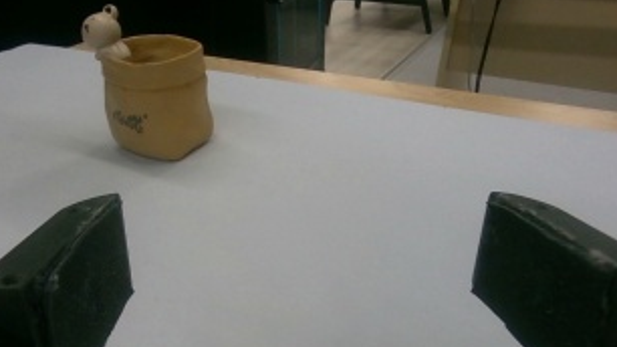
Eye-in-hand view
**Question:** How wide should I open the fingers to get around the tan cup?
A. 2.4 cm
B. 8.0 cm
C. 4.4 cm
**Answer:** B. 8.0 cm

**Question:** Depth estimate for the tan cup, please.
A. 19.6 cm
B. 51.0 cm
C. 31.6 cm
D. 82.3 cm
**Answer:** C. 31.6 cm

